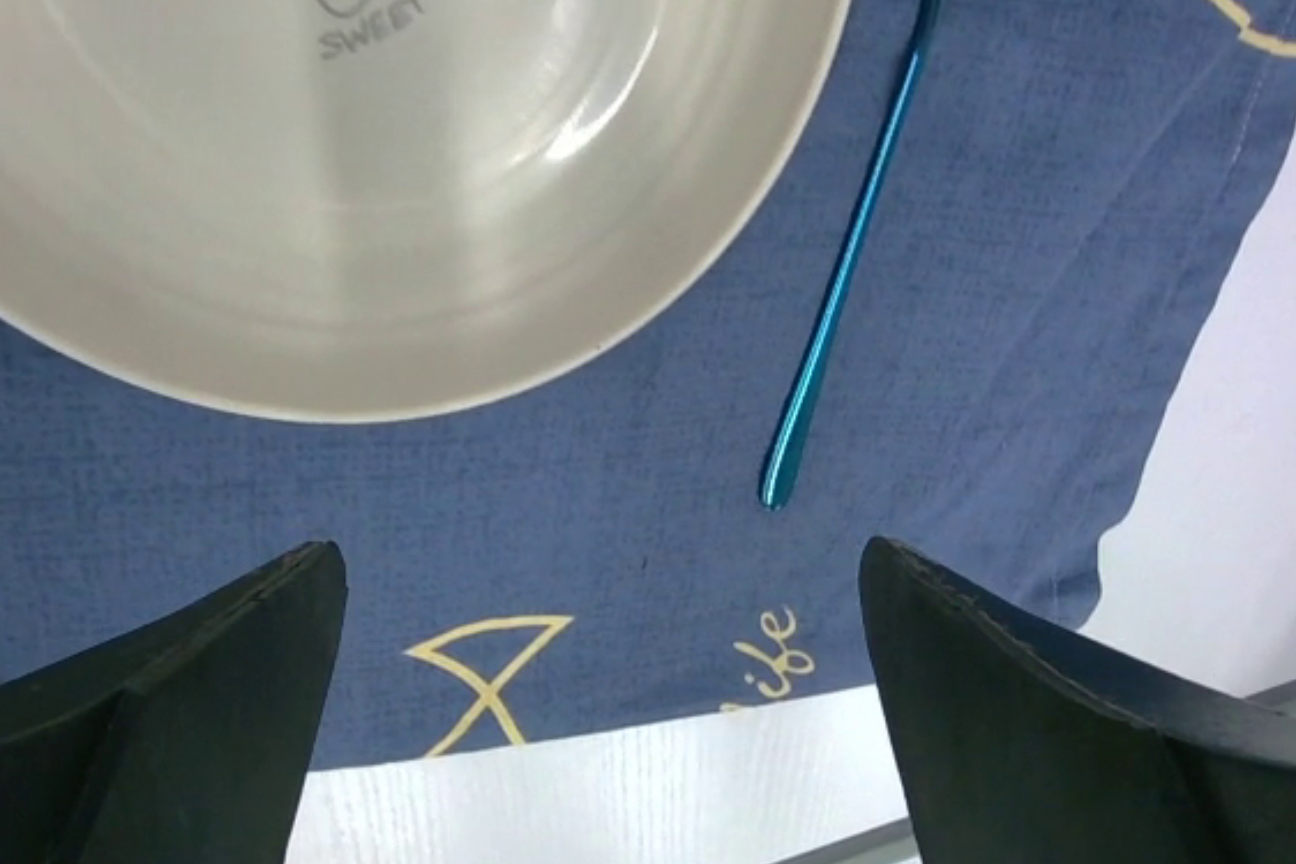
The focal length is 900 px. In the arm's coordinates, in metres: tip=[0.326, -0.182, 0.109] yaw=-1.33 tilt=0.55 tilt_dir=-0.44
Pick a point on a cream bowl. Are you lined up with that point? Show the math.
Cream bowl: pixel (420, 185)
Spot straight below the gripper: (499, 412)
Gap right in the image ~ -0.009 m
Gap up in the image ~ 0.048 m
Image right, in the arm's axes = (cos(yaw), sin(yaw)) = (cos(-1.33), sin(-1.33)) = (0.238, -0.971)
Image up, in the arm's axes = (-sin(yaw), cos(yaw)) = (0.971, 0.238)
Move = gap right * image right + gap up * image up = -0.009 * (0.238, -0.971) + 0.048 * (0.971, 0.238) = (0.044, 0.020) m
New position = tip + move = (0.326, -0.182) + (0.044, 0.020) = (0.370, -0.162) m
Distance to move = sqrt(0.044**2 + 0.020**2) = 0.048 m
Lined up (within 0.02 m)? 0.048 >= 0.02, so no
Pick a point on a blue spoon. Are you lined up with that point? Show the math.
Blue spoon: pixel (856, 259)
Spot straight below the gripper: (499, 412)
Gap right in the image ~ 0.109 m
Gap up in the image ~ 0.019 m
Image right, in the arm's axes = (cos(yaw), sin(yaw)) = (cos(-1.33), sin(-1.33)) = (0.238, -0.971)
Image up, in the arm's axes = (-sin(yaw), cos(yaw)) = (0.971, 0.238)
Move = gap right * image right + gap up * image up = 0.109 * (0.238, -0.971) + 0.019 * (0.971, 0.238) = (0.044, -0.101) m
New position = tip + move = (0.326, -0.182) + (0.044, -0.101) = (0.370, -0.283) m
Distance to move = sqrt(0.044**2 + (-0.101)**2) = 0.110 m
Lined up (within 0.02 m)? 0.110 >= 0.02, so no
